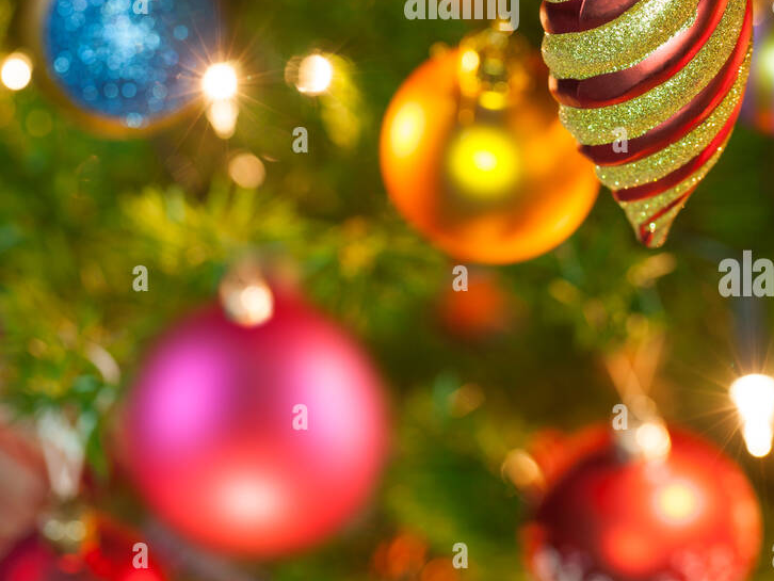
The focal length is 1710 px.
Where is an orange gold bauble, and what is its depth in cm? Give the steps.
Pixel: (485, 155)
Opposite edges: (437, 51), (529, 256)
Apparent size = sqrt((529 - 437)^2 + (256 - 51)^2) = 225 px
True size ≈ 6.1 cm
Depth = focal length * true size / apparent size = 1710 * 6.1 / 225 = 46.4 cm
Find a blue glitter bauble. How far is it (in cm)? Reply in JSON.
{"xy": [129, 33], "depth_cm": 48.6}
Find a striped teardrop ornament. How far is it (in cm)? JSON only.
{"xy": [646, 29], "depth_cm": 37.0}
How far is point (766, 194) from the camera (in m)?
0.619
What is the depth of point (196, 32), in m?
0.493
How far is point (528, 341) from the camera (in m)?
0.691
